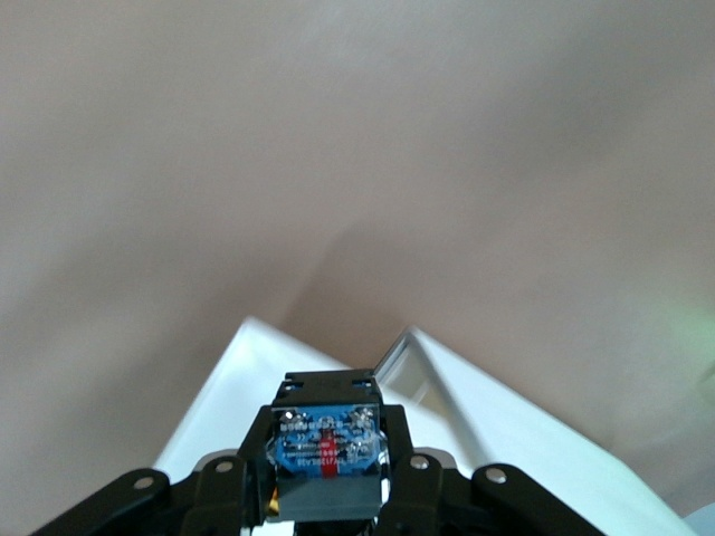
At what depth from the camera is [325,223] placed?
0.42 meters

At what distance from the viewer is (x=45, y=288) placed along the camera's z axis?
1.323ft

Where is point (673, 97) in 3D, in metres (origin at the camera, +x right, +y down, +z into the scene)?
(0.305, -0.168, 0.417)

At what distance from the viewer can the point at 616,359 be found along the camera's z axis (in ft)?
1.68

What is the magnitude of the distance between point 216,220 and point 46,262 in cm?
16.1

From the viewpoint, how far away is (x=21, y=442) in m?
0.45

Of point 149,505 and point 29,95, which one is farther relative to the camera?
point 29,95

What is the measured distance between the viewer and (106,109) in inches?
14.23

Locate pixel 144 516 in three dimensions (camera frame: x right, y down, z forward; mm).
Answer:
(-51, 58, 101)

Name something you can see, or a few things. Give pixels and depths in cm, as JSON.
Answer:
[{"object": "red button", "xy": [327, 452], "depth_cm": 13.3}]

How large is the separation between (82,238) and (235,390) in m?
0.23

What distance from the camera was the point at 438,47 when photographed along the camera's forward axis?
14.87 inches

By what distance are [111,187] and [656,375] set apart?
0.64 m

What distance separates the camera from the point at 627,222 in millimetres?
457

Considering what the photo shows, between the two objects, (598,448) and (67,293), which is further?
(598,448)

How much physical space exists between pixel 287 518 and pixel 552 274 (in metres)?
0.41

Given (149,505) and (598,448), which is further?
(598,448)

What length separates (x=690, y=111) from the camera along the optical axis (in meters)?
0.42
